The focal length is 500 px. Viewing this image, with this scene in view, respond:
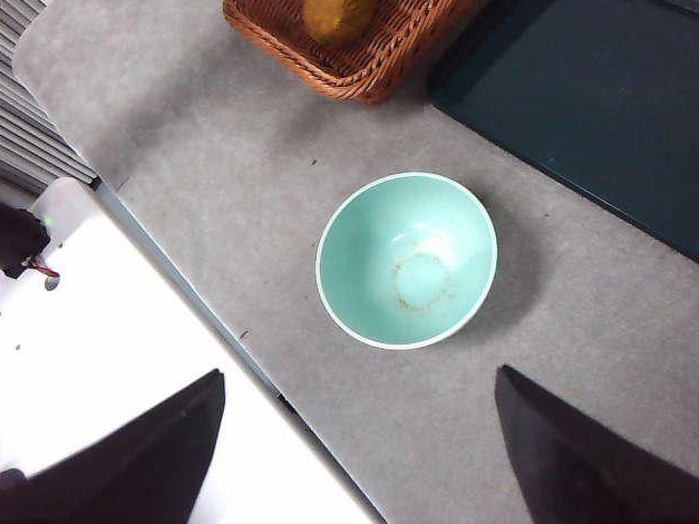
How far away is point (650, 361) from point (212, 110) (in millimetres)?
428

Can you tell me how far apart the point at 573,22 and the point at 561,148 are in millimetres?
109

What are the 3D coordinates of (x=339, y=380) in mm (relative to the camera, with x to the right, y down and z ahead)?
(-7, 87, 369)

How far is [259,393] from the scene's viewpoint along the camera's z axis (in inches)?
15.30

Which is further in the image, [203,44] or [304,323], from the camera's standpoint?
[203,44]

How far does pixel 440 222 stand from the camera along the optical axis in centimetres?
35.9

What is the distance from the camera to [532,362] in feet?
1.069

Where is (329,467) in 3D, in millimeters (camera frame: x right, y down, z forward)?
(-14, 144, 352)

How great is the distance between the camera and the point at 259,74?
0.492m

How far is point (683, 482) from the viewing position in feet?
0.236

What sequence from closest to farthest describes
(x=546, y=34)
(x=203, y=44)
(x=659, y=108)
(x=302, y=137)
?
(x=659, y=108) → (x=546, y=34) → (x=302, y=137) → (x=203, y=44)

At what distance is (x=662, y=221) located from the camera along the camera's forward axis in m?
0.318

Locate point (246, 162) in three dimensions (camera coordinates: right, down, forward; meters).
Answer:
(-0.094, -0.092, 0.463)

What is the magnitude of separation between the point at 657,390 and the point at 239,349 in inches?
11.80

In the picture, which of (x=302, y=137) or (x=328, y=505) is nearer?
(x=328, y=505)

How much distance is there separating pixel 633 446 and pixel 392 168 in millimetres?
343

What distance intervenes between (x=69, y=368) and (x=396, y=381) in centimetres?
30.4

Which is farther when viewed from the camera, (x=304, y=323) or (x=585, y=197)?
(x=304, y=323)

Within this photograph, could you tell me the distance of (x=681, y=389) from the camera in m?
0.292

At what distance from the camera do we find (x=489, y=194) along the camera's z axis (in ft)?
1.222

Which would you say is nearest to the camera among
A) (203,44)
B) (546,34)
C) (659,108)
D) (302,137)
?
(659,108)

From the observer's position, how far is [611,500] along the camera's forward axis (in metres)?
0.075

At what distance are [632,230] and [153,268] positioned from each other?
15.38 inches
